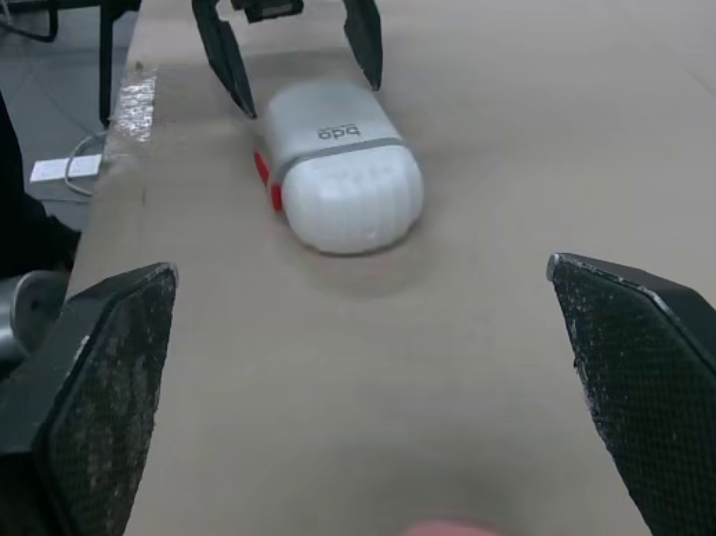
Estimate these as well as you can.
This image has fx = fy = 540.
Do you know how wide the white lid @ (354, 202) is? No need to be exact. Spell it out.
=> Six centimetres
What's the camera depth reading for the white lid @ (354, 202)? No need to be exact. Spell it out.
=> Twenty-three centimetres
